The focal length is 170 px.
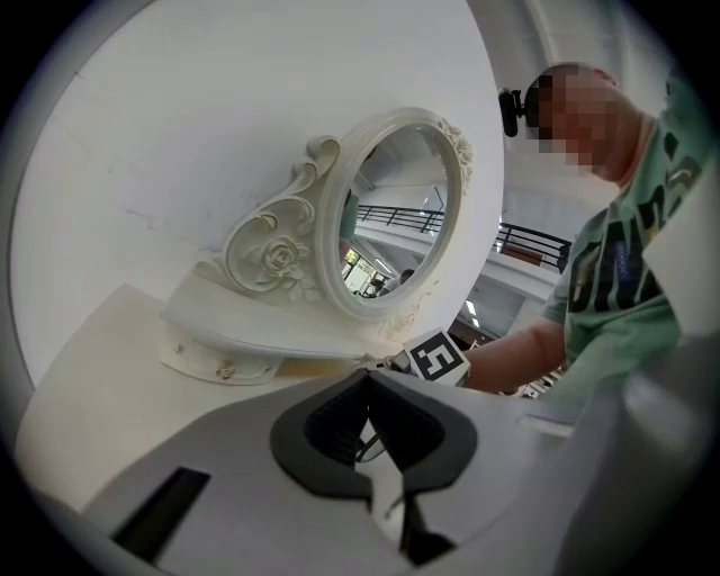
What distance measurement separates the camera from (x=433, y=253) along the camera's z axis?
0.64 m

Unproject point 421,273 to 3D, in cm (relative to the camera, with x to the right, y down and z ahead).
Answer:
(22.3, -4.9, 62.6)

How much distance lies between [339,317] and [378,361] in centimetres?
19.9

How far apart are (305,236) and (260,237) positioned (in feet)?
0.27

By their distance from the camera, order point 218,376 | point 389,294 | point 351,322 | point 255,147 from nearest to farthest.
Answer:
point 218,376 → point 255,147 → point 351,322 → point 389,294

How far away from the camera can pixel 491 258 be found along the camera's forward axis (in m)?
2.79

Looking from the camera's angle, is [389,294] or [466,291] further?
[466,291]

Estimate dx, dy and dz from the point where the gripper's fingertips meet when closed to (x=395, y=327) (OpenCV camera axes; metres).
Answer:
(0.114, 0.100, 0.508)

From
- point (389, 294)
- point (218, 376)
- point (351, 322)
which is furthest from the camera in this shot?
point (389, 294)

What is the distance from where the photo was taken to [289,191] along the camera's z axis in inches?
9.99

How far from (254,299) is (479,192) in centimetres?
97.1

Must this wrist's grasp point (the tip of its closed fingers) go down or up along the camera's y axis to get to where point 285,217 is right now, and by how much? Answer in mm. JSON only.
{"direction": "up", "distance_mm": 172}

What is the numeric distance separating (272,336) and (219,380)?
9.8 cm

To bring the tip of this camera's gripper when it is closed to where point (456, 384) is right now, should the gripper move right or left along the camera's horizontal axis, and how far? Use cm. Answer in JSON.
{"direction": "right", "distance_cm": 10.1}

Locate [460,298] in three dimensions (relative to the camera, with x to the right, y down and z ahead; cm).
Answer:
(67.0, 8.2, 107.1)

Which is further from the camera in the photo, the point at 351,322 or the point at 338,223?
the point at 351,322

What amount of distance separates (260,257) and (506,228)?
4446 millimetres

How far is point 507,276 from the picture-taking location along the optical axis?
8.241 ft

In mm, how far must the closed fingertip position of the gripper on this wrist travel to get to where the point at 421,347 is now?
129

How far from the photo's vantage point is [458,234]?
645 mm

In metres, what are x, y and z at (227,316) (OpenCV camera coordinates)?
(-0.186, 0.041, 0.197)

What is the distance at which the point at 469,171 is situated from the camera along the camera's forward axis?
0.50 metres

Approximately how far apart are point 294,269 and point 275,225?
8.9 cm

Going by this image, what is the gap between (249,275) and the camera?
0.858 ft

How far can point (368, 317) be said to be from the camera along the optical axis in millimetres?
483

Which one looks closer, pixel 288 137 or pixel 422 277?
pixel 288 137

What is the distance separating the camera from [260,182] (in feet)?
0.73
